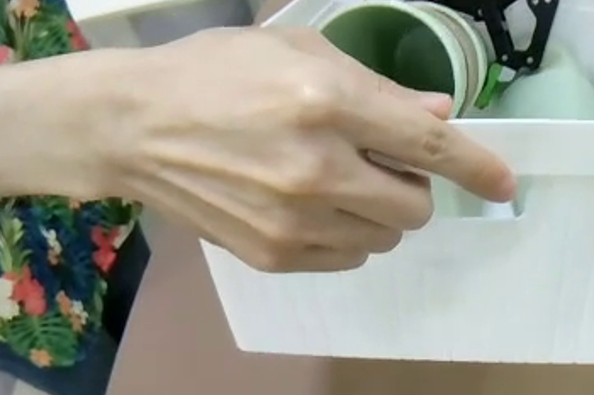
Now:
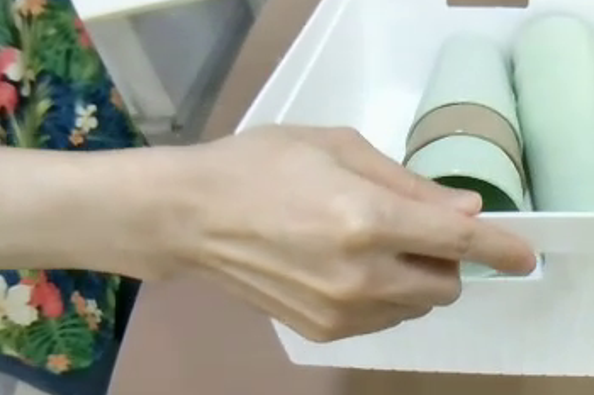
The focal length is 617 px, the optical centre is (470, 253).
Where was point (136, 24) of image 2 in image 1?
[135, 24]
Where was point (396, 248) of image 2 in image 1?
moved
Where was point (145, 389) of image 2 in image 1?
[144, 389]
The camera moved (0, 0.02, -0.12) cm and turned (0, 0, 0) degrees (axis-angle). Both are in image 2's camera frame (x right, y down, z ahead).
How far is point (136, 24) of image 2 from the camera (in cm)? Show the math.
In image 1: (135, 24)
Lens distortion: too large to triangulate
Estimated depth ≈ 174.2 cm
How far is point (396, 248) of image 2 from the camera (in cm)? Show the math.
In image 1: it moved, so can't triangulate
Estimated depth ≈ 23.2 cm
